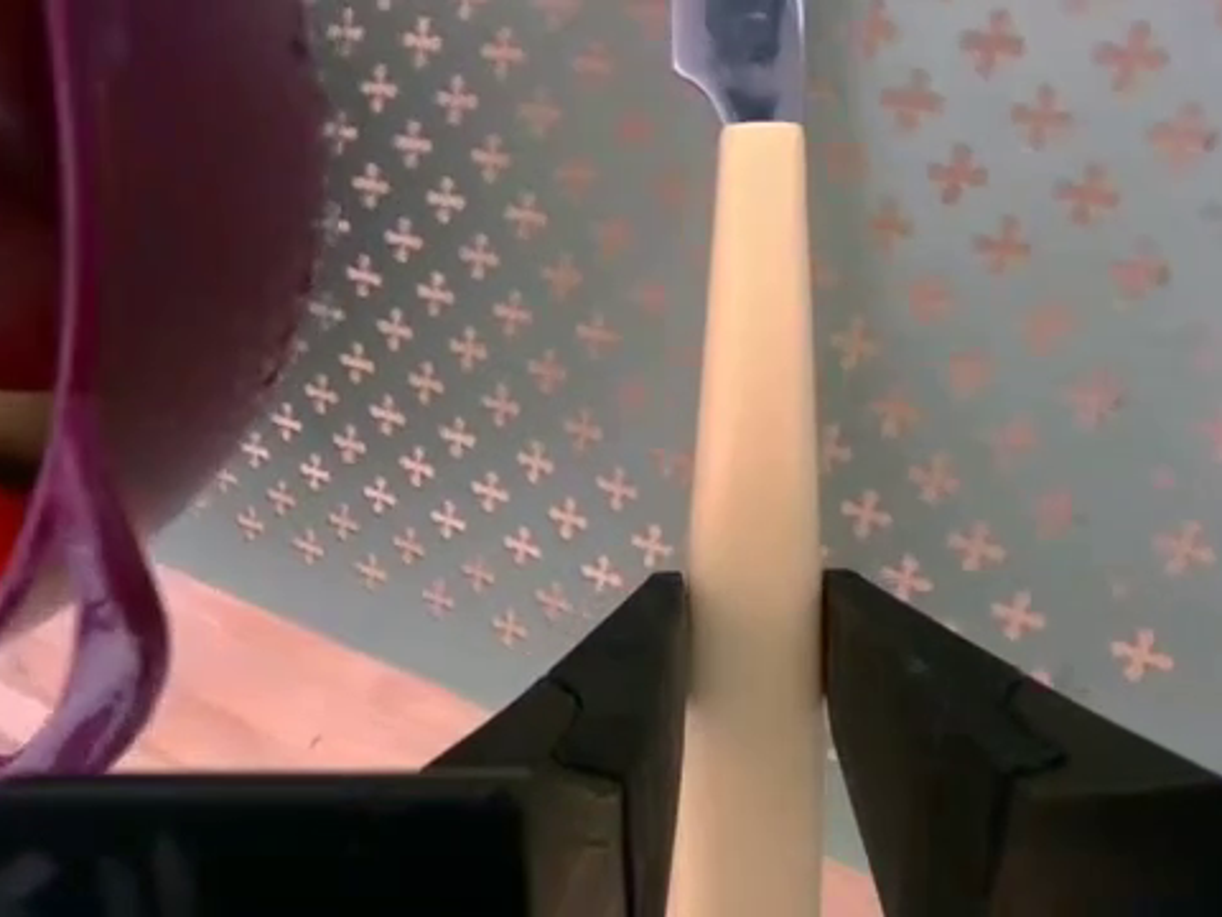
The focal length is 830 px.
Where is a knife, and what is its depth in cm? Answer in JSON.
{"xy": [752, 739], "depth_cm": 9.5}
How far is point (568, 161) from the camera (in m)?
0.130
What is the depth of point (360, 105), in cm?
14.3
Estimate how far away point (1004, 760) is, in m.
0.060
